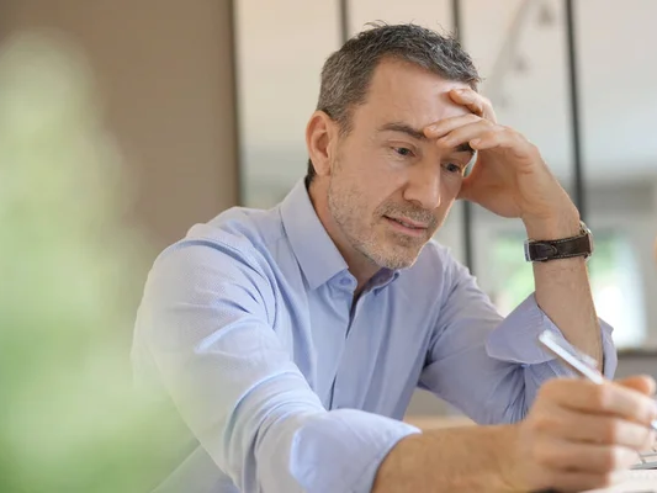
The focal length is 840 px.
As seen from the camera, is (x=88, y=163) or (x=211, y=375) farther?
(x=211, y=375)

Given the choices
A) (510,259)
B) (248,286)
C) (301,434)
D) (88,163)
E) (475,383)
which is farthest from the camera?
(510,259)

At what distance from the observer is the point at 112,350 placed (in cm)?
24

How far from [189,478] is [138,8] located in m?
2.83

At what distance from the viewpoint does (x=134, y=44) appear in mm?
3528

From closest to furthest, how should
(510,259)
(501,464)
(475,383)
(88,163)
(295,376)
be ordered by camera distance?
(88,163), (501,464), (295,376), (475,383), (510,259)

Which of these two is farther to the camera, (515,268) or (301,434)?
(515,268)

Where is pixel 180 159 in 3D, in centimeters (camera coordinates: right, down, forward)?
(-62, -36, 348)

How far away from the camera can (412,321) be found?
140 cm

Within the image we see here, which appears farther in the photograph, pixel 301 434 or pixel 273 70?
pixel 273 70

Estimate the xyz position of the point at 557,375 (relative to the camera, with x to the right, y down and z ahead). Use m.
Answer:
(0.38, 0.21, 1.37)

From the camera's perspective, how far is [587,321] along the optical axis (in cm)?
135

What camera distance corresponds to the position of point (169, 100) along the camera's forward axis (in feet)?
11.5

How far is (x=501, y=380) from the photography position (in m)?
1.39

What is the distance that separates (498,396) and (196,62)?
2.50m

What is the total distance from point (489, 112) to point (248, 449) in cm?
82

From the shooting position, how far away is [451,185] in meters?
1.36

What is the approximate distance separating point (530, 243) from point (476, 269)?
6.29ft

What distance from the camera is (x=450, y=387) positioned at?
1.44 metres

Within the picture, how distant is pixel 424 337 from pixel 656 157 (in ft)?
7.73

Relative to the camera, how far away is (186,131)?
11.4ft

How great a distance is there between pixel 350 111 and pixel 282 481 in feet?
2.67

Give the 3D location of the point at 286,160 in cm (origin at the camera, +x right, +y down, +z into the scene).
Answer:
(-17, -35, 344)
